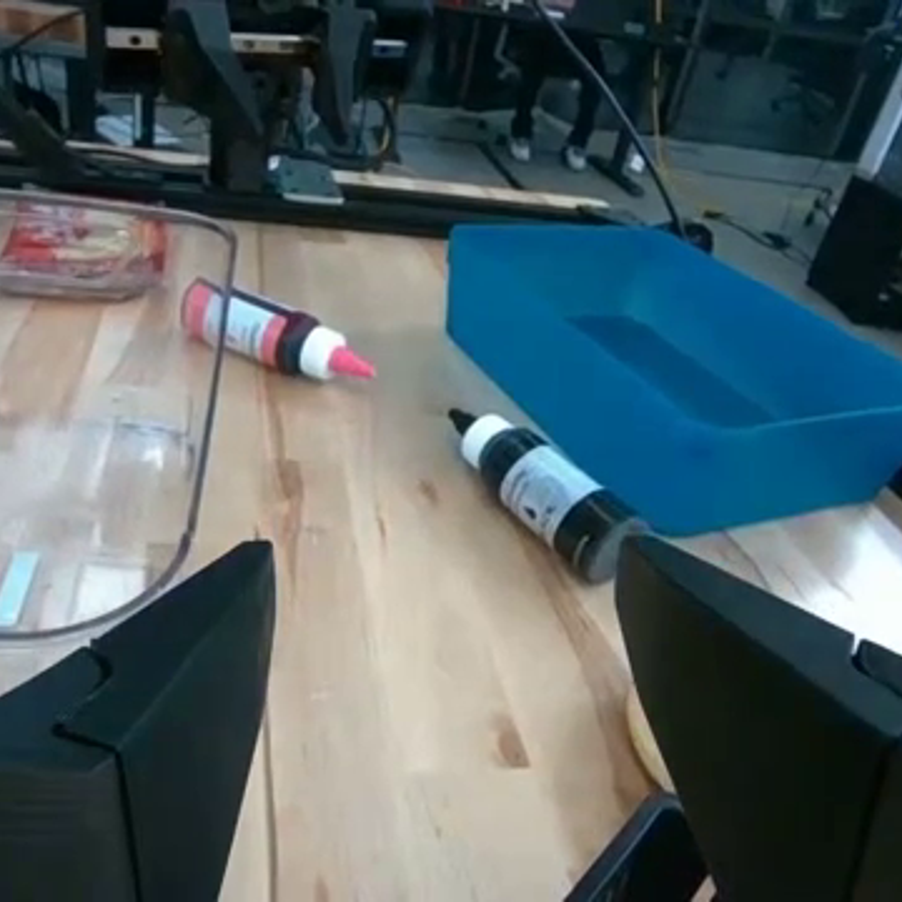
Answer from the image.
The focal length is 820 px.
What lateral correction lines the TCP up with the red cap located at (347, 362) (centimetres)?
3.5 centimetres left
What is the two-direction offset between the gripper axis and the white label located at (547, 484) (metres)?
0.059 metres right and 0.088 metres down
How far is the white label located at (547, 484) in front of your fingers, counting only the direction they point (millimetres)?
235 millimetres
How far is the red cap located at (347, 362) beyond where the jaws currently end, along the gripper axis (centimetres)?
34.3 centimetres
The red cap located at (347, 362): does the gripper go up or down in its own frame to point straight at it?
down
